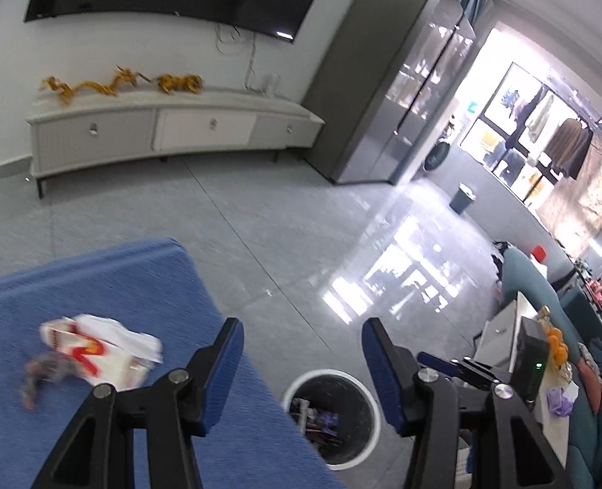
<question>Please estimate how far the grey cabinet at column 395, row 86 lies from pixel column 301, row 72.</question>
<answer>Approx. 0.68 metres</answer>
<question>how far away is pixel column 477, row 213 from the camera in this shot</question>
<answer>Approx. 3.13 metres</answer>
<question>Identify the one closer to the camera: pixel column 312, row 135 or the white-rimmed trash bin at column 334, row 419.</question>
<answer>The white-rimmed trash bin at column 334, row 419</answer>
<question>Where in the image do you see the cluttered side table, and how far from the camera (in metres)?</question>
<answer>column 500, row 334, 0.93 metres</answer>
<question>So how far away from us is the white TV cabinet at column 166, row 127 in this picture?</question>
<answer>Approx. 1.11 metres</answer>
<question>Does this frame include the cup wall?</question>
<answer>No</answer>
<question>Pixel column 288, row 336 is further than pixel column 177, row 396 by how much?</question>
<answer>Approx. 0.86 metres</answer>
